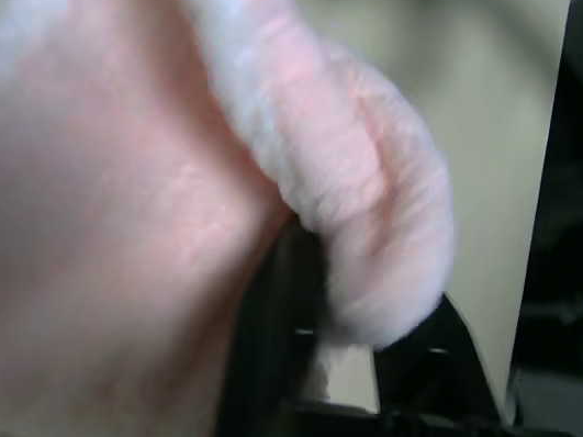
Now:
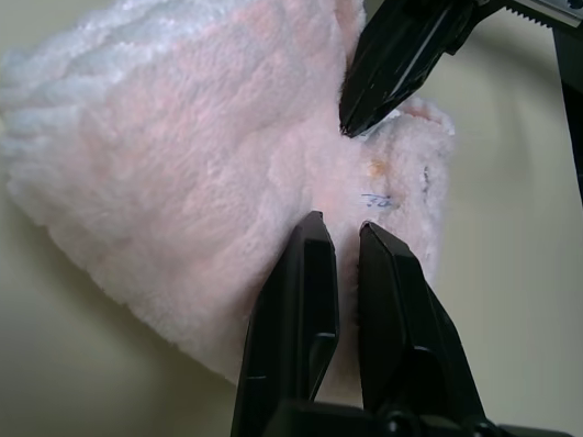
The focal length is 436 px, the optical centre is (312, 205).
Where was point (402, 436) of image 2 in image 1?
on the gripper
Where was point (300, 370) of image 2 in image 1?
on the gripper
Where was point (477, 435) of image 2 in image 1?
on the gripper
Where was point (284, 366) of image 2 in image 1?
on the gripper
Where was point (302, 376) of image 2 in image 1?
on the gripper
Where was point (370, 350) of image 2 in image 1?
on the gripper
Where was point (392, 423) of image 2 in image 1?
on the gripper
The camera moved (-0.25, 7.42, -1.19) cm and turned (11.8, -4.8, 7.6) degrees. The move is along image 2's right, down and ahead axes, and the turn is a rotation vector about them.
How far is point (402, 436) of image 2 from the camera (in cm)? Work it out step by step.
Match in image 1: it moves with the camera, so can't triangulate
Estimated depth: about 6.1 cm
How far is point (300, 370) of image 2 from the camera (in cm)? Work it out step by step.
Match in image 1: it moves with the camera, so can't triangulate
Estimated depth: about 7.8 cm
